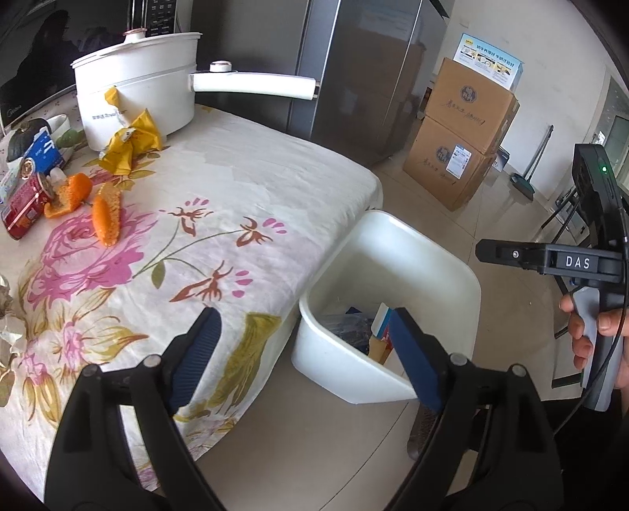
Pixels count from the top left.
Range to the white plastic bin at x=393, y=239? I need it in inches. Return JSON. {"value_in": 14.3}
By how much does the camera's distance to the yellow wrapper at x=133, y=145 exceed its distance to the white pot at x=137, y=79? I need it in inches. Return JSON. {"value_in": 2.0}
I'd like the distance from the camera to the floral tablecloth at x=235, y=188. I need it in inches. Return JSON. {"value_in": 10.1}
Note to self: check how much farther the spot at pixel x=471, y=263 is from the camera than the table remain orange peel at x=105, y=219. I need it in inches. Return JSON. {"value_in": 21.6}
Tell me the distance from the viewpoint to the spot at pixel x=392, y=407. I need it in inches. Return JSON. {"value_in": 15.5}
